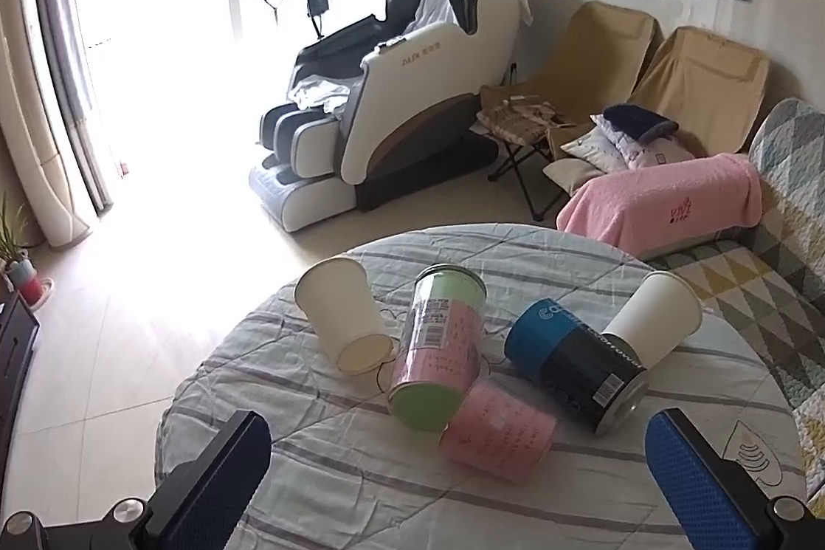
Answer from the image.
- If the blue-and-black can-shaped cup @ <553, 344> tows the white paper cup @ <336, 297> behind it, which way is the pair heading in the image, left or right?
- right
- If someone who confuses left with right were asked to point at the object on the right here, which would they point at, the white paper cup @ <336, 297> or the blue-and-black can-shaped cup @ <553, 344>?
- the white paper cup
